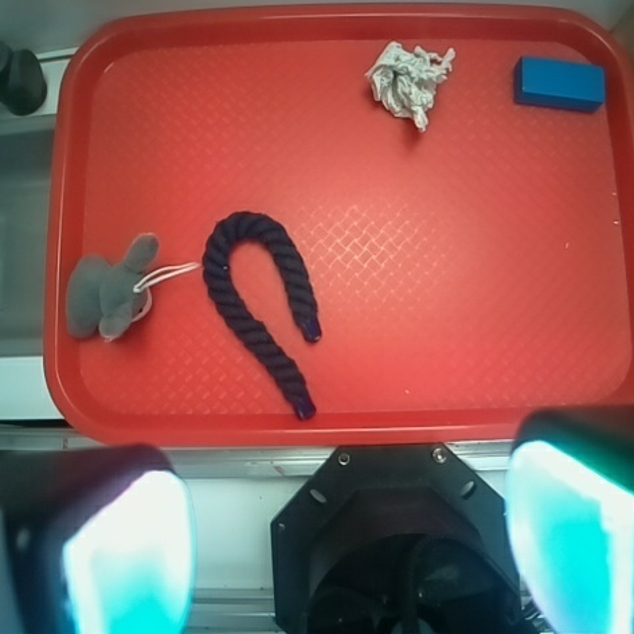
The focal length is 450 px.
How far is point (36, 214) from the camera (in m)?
0.31
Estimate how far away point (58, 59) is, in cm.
32.0
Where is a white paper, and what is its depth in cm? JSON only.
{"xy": [407, 78], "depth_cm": 28.6}
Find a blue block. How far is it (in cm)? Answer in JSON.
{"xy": [559, 83], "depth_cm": 29.8}
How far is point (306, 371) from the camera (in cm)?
29.2
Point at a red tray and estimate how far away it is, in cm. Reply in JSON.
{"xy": [630, 258], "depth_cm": 29.7}
